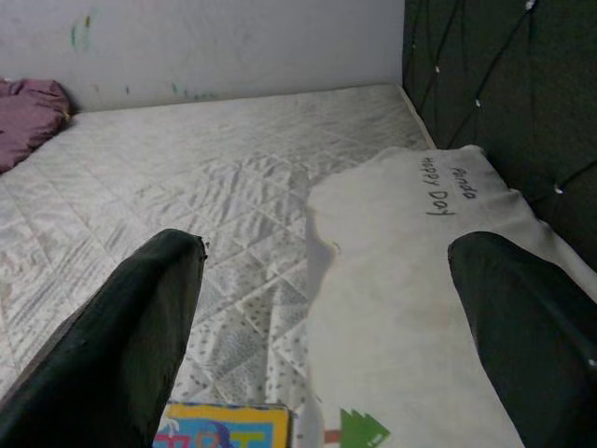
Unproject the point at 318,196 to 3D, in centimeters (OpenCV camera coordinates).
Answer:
(3.4, -4.3, 65.8)

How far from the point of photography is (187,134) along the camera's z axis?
121.2 centimetres

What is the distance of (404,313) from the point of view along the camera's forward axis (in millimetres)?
369

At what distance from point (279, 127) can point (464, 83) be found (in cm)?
57.5

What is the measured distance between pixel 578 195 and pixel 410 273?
8.32 inches

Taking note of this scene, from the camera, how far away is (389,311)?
380mm

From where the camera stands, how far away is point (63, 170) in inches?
43.58

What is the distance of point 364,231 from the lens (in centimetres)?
48.6

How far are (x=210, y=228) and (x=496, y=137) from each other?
0.554 m

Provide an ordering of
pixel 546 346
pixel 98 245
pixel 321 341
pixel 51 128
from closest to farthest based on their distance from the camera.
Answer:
pixel 546 346, pixel 321 341, pixel 98 245, pixel 51 128

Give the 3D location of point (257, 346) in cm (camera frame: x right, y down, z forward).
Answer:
(-5.9, 18.2, 55.4)

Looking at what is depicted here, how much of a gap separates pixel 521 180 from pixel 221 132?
0.887m

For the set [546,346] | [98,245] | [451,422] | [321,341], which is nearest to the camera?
[546,346]

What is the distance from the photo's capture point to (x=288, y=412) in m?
0.474

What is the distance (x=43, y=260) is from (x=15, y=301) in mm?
107

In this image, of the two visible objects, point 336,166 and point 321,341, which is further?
point 336,166

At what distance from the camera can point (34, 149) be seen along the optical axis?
4.100ft

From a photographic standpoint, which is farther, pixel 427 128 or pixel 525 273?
pixel 427 128

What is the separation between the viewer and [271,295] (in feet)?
2.067

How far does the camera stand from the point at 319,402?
1.195 feet

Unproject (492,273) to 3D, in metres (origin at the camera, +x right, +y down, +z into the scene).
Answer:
(0.043, 0.011, 0.084)

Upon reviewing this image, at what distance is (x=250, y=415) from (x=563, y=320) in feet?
1.557

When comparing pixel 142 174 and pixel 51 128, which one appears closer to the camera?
pixel 142 174
